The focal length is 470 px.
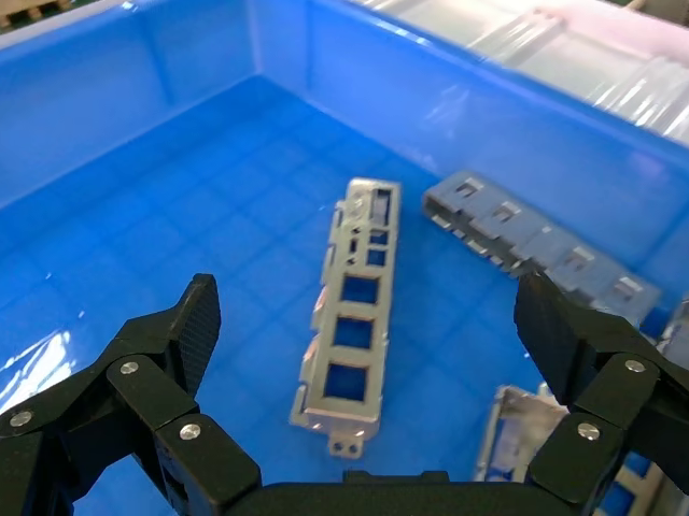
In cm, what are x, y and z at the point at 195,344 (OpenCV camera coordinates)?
(-4.2, 2.5, 13.2)

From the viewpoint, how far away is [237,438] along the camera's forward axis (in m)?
0.18

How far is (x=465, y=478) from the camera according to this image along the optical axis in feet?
0.58

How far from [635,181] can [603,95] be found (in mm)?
185

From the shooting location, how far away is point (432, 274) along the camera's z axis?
9.21 inches

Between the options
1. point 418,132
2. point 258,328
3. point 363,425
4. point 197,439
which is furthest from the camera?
point 418,132

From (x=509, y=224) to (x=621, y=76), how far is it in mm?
225

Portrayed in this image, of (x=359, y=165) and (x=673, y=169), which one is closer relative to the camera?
(x=673, y=169)

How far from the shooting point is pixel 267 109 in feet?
1.04

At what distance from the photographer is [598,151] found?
0.21 m

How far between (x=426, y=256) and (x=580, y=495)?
6.81 inches

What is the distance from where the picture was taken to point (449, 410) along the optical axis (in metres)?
0.19

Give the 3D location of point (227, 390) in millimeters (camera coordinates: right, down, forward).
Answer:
(-49, 56, 196)

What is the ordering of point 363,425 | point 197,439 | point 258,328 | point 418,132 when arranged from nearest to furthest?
point 197,439
point 363,425
point 258,328
point 418,132

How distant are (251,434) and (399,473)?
0.197ft

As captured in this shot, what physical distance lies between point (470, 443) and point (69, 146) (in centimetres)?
26.2

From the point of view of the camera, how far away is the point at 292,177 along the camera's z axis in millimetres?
275

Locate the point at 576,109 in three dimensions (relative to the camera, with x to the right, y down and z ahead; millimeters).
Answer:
(104, -67, 211)

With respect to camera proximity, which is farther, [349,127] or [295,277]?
[349,127]

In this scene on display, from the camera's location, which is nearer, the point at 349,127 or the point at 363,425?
the point at 363,425

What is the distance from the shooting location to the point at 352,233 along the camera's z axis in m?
0.22

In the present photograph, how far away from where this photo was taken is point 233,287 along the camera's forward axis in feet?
0.75

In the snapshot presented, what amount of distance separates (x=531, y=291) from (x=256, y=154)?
7.61 inches
